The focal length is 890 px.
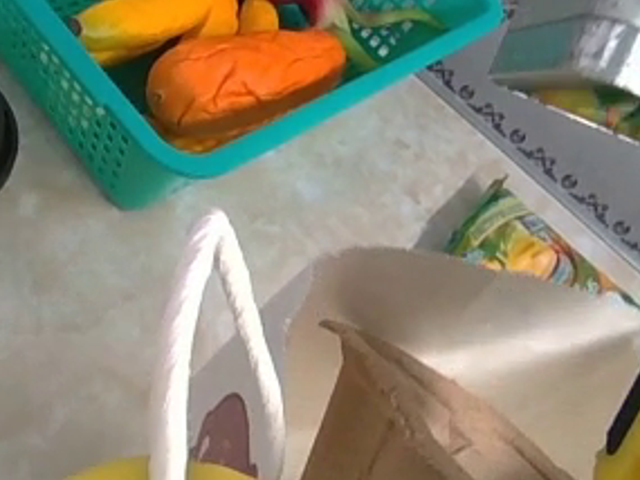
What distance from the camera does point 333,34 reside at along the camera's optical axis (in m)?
0.621

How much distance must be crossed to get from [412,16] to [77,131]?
286 millimetres

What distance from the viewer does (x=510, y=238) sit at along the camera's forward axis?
65.1 centimetres

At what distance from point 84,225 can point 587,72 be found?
0.412 m

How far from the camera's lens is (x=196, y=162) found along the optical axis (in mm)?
443

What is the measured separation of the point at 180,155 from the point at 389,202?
247 millimetres

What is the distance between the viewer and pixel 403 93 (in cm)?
73.1

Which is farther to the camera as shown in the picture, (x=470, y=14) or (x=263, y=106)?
(x=470, y=14)

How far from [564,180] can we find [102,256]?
1.571 ft

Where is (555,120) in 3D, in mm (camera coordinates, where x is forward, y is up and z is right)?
(811, 106, 201)

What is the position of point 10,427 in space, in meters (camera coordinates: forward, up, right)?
(0.433, -0.095, -0.156)

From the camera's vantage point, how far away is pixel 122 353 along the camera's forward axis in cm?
48.7

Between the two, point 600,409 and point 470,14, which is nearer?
point 600,409

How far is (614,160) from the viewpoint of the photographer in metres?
0.805

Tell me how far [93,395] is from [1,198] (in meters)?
0.130

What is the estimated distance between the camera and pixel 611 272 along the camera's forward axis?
2.393 feet

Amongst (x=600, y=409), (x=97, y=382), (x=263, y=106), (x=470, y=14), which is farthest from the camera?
(x=470, y=14)

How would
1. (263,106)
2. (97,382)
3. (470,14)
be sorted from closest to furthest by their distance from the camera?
(97,382), (263,106), (470,14)

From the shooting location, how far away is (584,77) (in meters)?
0.148

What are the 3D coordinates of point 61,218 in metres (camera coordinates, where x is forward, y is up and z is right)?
(0.510, 0.012, -0.153)

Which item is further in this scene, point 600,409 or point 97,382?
point 97,382

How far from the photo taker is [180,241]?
54.5 centimetres
